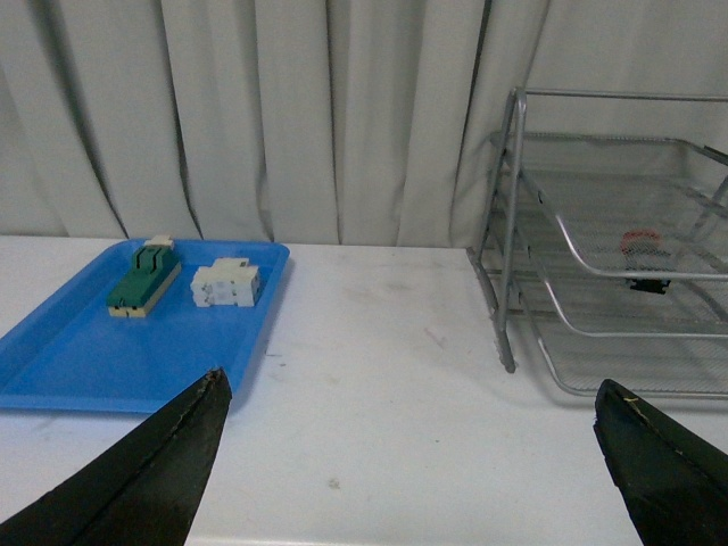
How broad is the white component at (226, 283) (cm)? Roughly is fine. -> About 8 cm, judging by the image.
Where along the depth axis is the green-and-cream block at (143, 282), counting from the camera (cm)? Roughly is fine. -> The green-and-cream block at (143, 282) sits about 58 cm away.
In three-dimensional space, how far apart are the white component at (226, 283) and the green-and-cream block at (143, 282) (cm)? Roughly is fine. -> About 11 cm apart.
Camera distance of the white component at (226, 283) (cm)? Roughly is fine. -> Looks like 58 cm.
